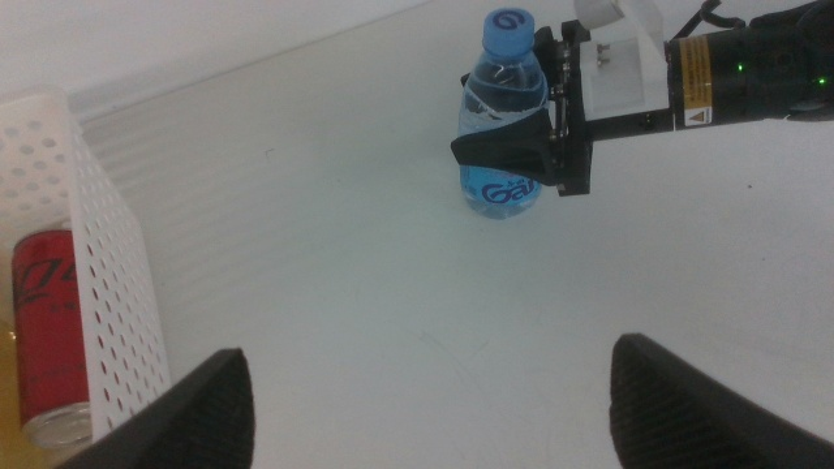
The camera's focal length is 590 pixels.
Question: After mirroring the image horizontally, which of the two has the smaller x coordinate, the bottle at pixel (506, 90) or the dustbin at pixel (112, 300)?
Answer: the bottle

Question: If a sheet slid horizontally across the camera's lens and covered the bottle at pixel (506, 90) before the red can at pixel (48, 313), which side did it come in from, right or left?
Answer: right

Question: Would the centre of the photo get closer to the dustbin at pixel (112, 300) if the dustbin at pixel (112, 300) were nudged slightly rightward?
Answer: yes

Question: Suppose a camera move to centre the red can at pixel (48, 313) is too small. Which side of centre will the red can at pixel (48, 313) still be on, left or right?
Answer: left

